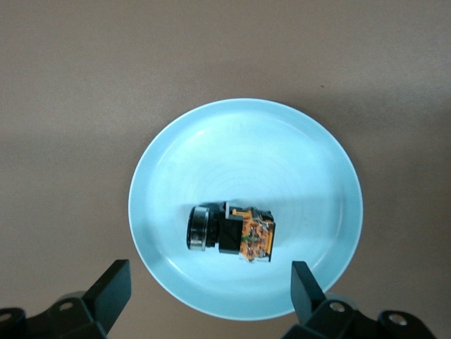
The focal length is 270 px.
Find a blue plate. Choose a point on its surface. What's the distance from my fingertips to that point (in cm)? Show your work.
Where the fingertips would meet: at (210, 276), depth ≈ 16.4 cm
Blue plate: at (211, 149), depth ≈ 22.3 cm
Ahead = object depth - fingertip depth = 22.3 - 16.4 = 5.9 cm
Right of the fingertips ≈ -0.3 cm
Down from the fingertips ≈ -8.1 cm
Total distance = sqrt(ahead^2 + right^2 + down^2) = sqrt(5.9^2 + (-0.3)^2 + (-8.1)^2) = 10.0 cm
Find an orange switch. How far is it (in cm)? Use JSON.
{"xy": [231, 234], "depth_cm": 20.9}
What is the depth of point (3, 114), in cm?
23.5
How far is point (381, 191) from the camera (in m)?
0.23
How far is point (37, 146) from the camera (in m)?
0.24
